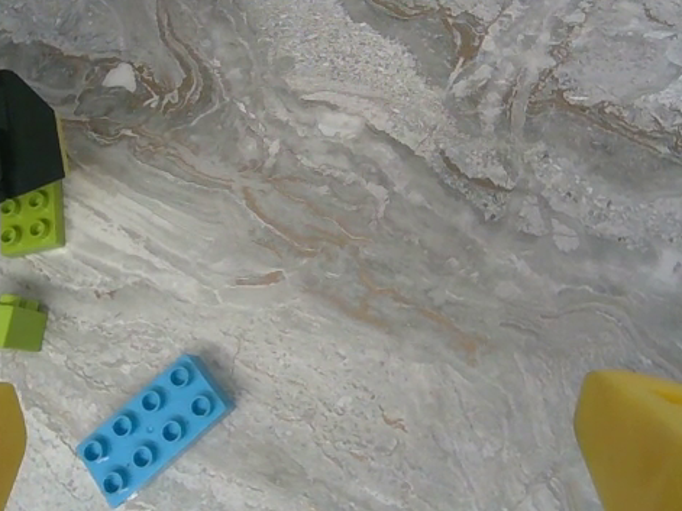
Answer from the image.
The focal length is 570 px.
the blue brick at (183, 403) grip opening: 3.3 cm
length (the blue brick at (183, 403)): 6.6 cm
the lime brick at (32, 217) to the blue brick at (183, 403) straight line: 13.0 cm
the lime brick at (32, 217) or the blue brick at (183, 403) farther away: The lime brick
